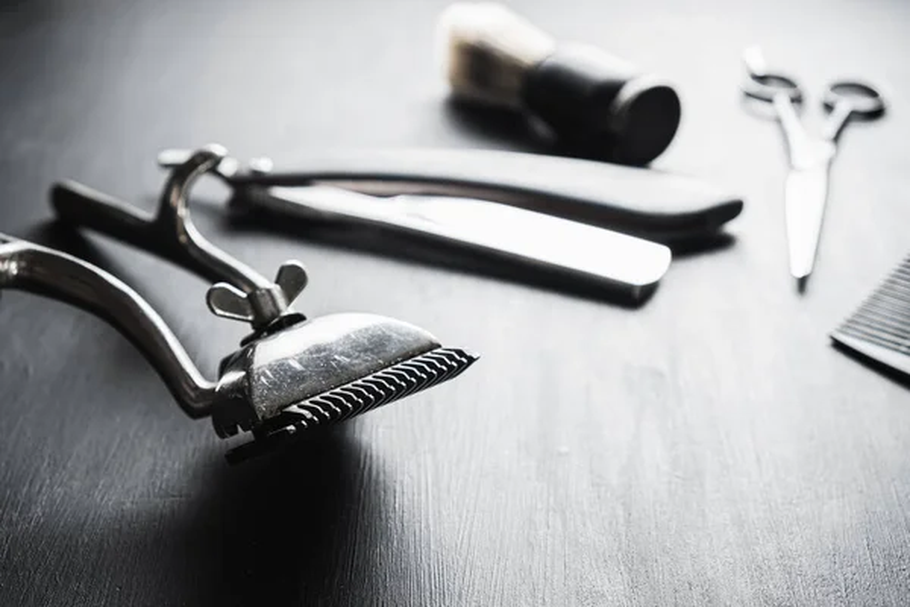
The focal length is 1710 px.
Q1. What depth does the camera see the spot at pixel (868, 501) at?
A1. 0.484 metres

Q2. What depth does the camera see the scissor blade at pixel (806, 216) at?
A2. 0.591 metres

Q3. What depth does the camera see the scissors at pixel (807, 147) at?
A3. 0.630 metres

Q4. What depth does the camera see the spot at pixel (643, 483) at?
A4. 0.486 metres

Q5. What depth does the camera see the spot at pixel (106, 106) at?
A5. 0.669 metres

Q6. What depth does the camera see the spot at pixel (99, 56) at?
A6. 0.711 metres

